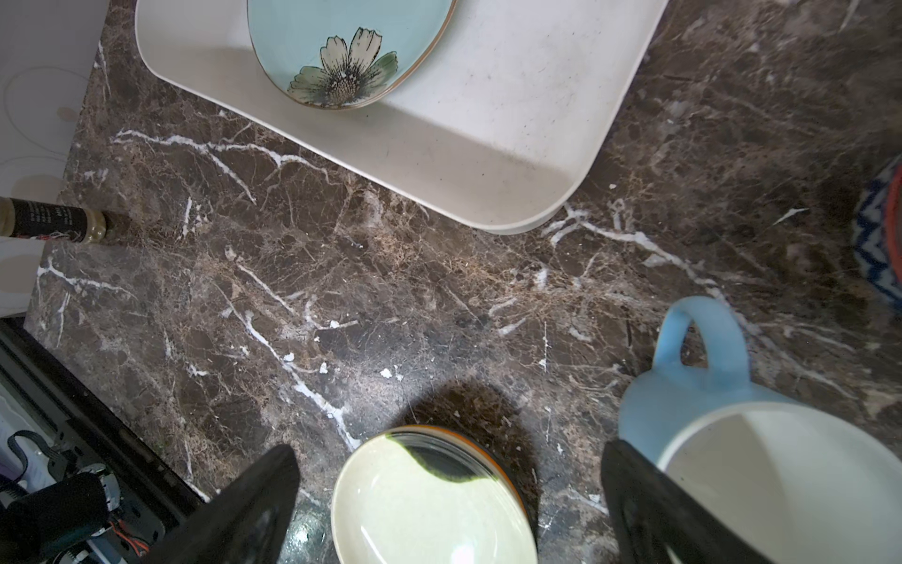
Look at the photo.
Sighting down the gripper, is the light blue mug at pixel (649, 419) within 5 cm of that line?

No

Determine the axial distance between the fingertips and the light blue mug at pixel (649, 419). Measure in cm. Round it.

4

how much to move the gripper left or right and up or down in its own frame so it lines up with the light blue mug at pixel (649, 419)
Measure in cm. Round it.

right 9, down 3

